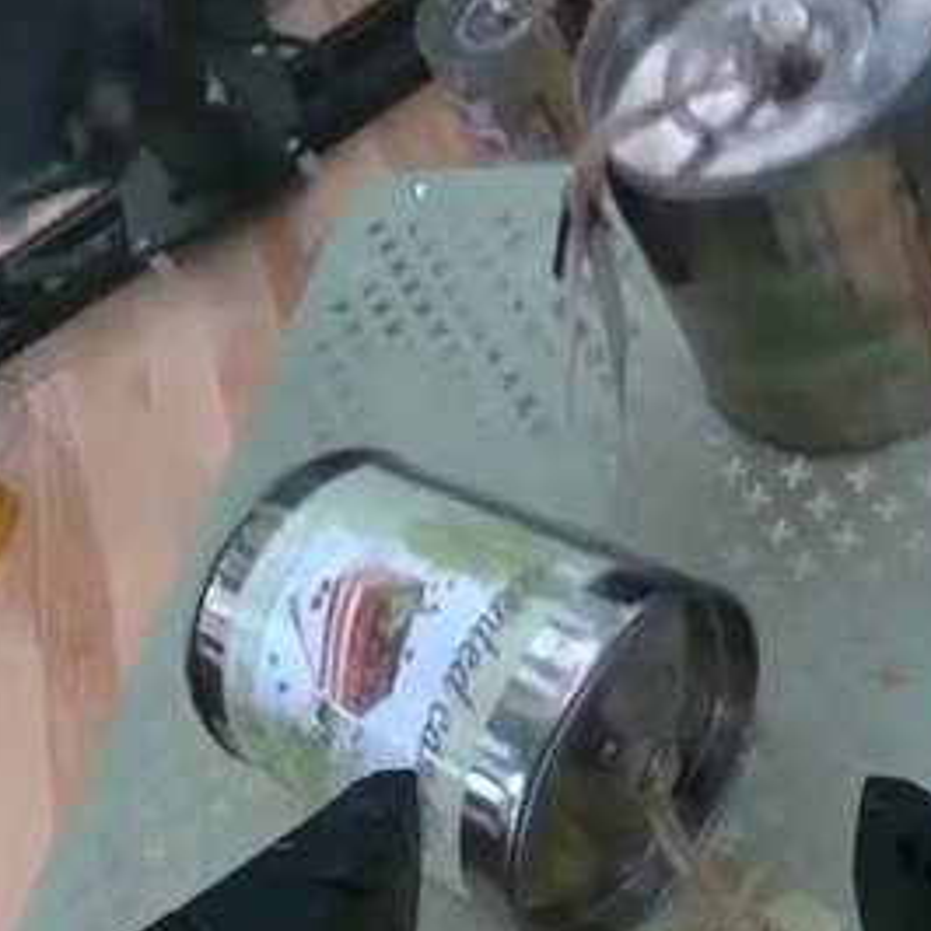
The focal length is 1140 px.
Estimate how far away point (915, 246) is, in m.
0.215
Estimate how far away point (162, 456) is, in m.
0.610
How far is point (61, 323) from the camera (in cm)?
70.4
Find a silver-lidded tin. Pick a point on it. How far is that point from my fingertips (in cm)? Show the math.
Where the fingertips would meet: pixel (640, 820), depth ≈ 10.9 cm
Silver-lidded tin: pixel (428, 638), depth ≈ 20.4 cm
Ahead = object depth - fingertip depth = 20.4 - 10.9 = 9.5 cm
Right of the fingertips ≈ -2.9 cm
Down from the fingertips ≈ -1.6 cm
Distance = sqrt(ahead^2 + right^2 + down^2) = sqrt(9.5^2 + (-2.9)^2 + (-1.6)^2) = 10.1 cm
